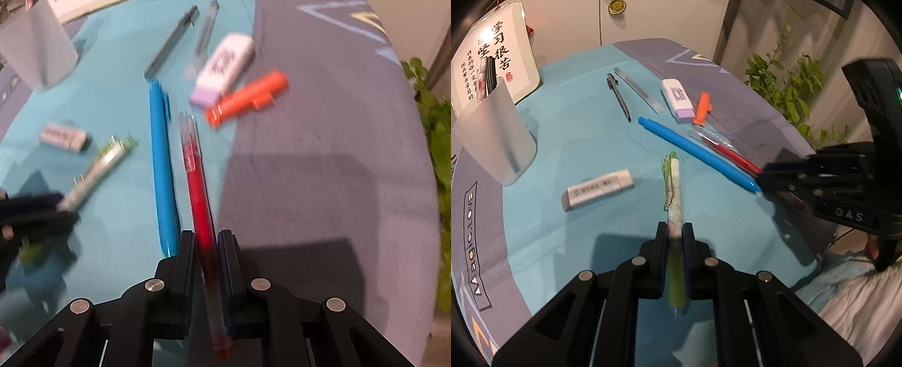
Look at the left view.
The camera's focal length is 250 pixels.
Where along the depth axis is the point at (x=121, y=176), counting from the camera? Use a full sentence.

The depth of the point at (x=121, y=176) is 15.3 cm.

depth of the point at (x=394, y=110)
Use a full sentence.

Measured from the camera, the point at (x=394, y=110) is 15.5 cm away.

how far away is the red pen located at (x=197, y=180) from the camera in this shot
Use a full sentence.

From the lens, the red pen located at (x=197, y=180) is about 14.1 cm away.

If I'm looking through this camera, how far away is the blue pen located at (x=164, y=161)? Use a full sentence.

The distance from the camera to the blue pen located at (x=164, y=161) comes out to 14.7 cm.

